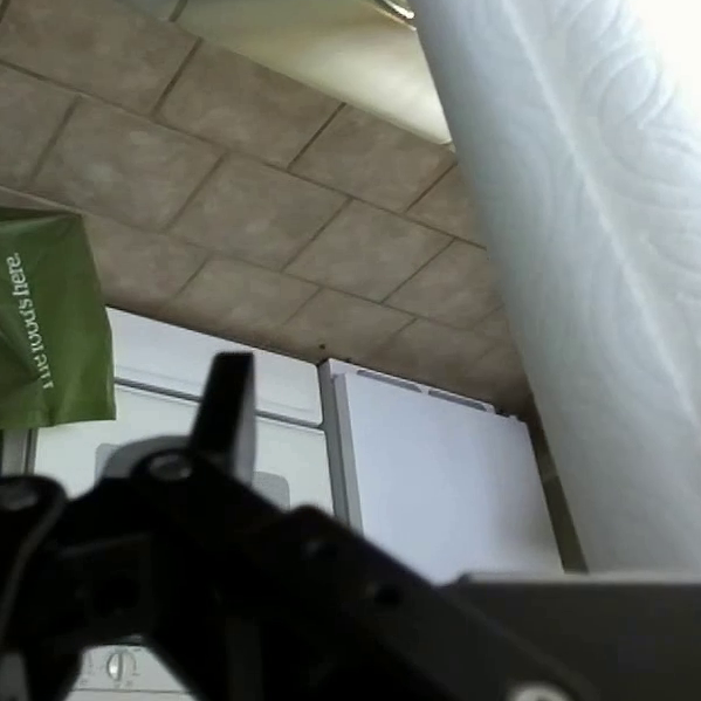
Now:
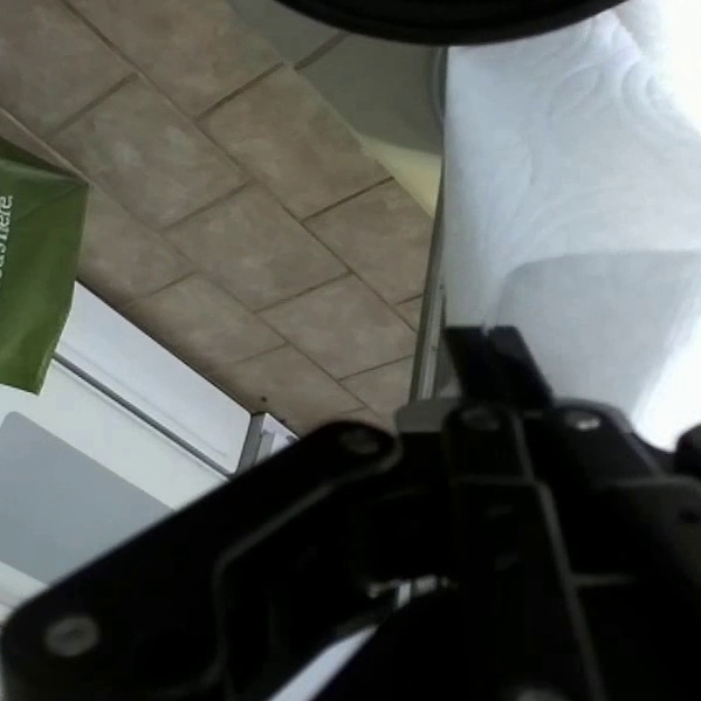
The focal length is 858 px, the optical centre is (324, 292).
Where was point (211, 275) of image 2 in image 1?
[226, 252]
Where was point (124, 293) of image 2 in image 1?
[156, 300]
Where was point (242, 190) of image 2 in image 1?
[221, 163]
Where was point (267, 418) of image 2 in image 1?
[332, 362]
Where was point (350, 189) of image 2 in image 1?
[318, 121]
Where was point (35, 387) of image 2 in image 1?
[111, 414]
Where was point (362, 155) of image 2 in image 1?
[308, 91]
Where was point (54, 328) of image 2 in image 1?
[105, 355]
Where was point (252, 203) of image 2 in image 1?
[234, 171]
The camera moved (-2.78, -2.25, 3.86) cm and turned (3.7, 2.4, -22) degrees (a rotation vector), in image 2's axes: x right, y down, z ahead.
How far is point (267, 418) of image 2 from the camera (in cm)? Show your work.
In image 1: (332, 362)
Lens distortion: small
Corrected for the turn = (332, 362) rotated by (-3.7, -2.4, 22) degrees = (259, 408)
Disparity in y = 408 − 418 = -10 px
Pixels from centre = 408 − 292 = 116 px
Depth = (focal length × move down − pixels from centre × move ahead) / disparity = (858 × (-2.25) − 116 × 3.86) / (-10) = (-1930.5 − 447.76) / (-10) = -2378.26 / (-10) = 237.8 cm
